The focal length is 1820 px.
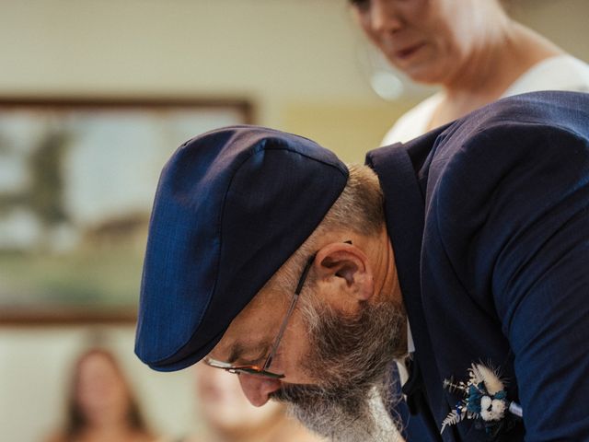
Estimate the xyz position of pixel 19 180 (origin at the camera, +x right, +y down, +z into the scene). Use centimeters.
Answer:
(-145, -22, 961)

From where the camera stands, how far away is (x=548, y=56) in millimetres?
3734

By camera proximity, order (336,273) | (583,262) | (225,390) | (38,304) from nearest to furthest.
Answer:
1. (583,262)
2. (336,273)
3. (225,390)
4. (38,304)

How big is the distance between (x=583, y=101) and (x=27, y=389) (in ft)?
23.8

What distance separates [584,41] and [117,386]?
3.23 m

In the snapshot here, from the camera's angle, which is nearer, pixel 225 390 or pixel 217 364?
pixel 217 364

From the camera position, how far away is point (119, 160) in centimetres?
974

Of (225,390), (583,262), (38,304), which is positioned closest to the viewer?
(583,262)

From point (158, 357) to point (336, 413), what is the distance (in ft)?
1.97

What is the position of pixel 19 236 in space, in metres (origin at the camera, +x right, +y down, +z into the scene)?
(-1.44, 0.08, 9.56)

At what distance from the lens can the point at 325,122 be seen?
9844mm

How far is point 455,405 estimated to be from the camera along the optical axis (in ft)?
8.39

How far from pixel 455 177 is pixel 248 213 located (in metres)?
0.31

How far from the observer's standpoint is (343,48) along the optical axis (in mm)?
10133

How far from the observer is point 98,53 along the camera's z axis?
983 centimetres

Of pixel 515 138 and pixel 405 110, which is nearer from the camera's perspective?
pixel 515 138

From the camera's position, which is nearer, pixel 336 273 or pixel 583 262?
pixel 583 262

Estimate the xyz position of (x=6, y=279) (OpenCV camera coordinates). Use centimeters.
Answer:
(-150, 31, 952)

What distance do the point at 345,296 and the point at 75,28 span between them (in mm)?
7336

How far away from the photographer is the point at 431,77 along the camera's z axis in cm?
403

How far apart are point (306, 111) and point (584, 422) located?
7.86 meters

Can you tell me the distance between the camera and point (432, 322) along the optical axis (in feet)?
8.27

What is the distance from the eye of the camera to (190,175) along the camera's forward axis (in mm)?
2564
